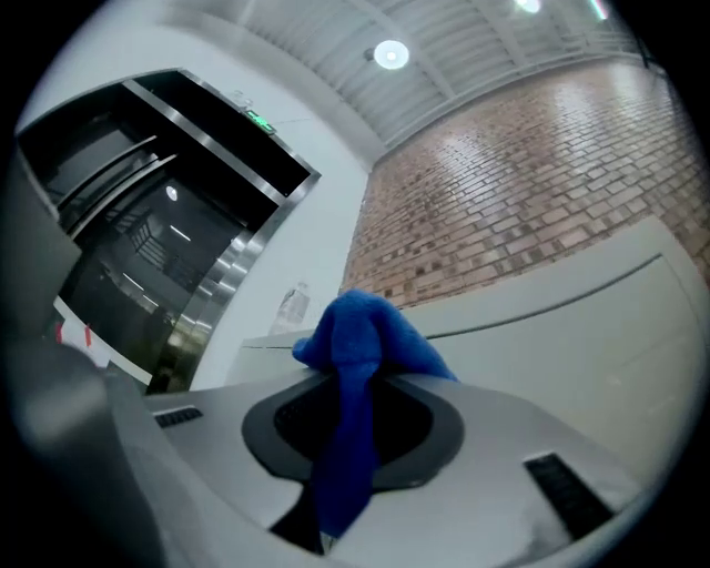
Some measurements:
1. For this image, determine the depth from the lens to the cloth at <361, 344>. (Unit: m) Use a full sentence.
Measured from the camera, the cloth at <361, 344> is 0.089 m away.
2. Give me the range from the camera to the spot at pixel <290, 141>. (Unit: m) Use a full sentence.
The range from the camera to the spot at pixel <290, 141> is 1.248 m.
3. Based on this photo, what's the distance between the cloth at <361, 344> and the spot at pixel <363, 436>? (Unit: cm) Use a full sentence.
Going straight from the cloth at <361, 344> to the spot at pixel <363, 436> covers 5.8 cm.
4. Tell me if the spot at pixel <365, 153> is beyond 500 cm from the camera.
nope
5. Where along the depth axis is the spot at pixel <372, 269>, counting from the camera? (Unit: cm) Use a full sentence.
The distance from the camera to the spot at pixel <372, 269> is 98.1 cm.
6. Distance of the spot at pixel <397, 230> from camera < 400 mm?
nope
